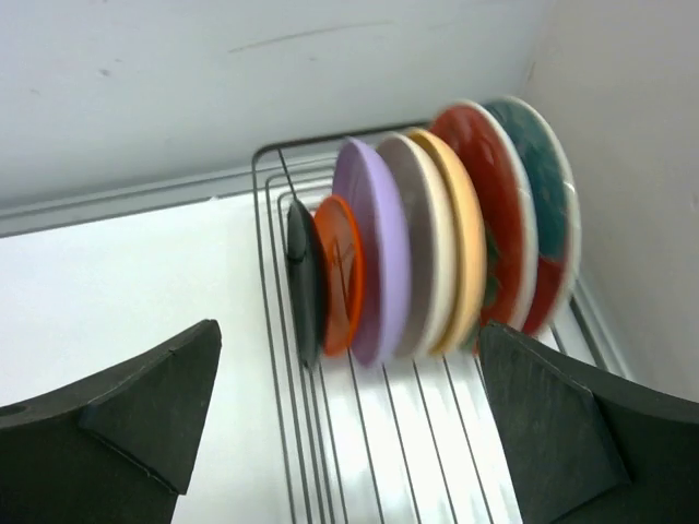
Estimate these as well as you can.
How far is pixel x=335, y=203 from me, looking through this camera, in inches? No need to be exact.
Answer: 14 inches
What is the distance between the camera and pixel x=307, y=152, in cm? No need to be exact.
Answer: 56 centimeters
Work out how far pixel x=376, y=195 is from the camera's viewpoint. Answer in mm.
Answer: 298 millimeters
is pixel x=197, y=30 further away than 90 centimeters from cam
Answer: no
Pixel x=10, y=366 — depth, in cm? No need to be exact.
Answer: 42 centimeters
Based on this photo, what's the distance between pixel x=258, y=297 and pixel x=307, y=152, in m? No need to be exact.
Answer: 0.21 meters
